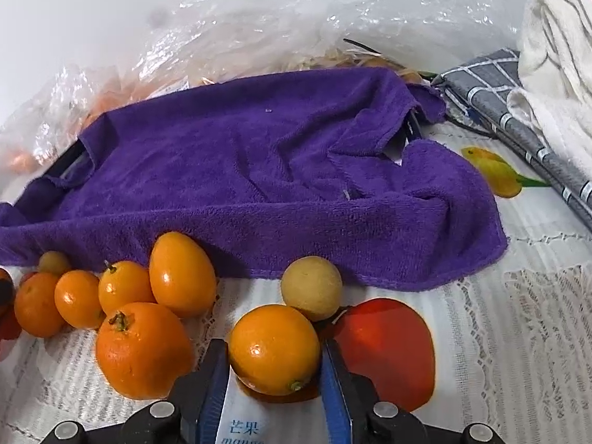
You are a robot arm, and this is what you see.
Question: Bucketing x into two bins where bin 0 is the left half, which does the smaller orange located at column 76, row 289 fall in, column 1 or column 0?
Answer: column 0

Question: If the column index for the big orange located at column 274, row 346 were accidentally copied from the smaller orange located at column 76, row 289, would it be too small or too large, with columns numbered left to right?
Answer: too small

